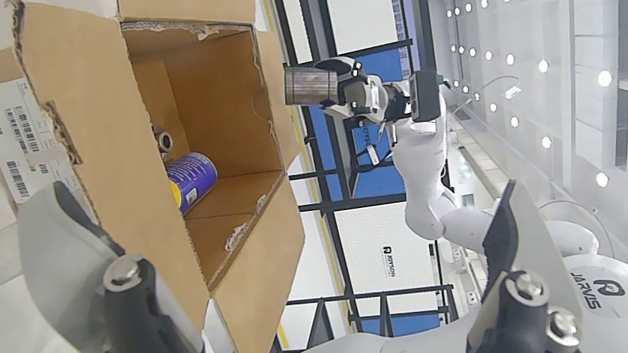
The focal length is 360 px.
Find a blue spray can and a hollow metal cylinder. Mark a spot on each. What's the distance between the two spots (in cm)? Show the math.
Blue spray can: at (193, 176), depth ~ 47.0 cm
Hollow metal cylinder: at (307, 87), depth ~ 50.8 cm
Difference across the image ~ 19.3 cm
Depth difference = 50.8 - 47.0 = 3.8 cm
Straight-line distance = sqrt(difference across the image**2 + depth difference**2) = sqrt(19.3**2 + 3.8**2) = 19.7 cm
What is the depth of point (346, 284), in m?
3.989
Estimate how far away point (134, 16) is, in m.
0.248
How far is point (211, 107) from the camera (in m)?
0.557
